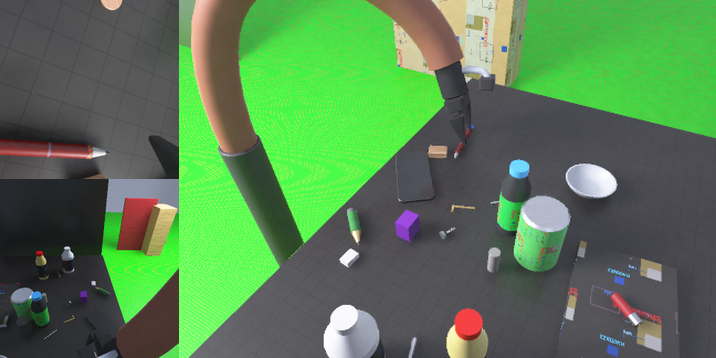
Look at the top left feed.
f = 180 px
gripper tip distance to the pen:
2 in
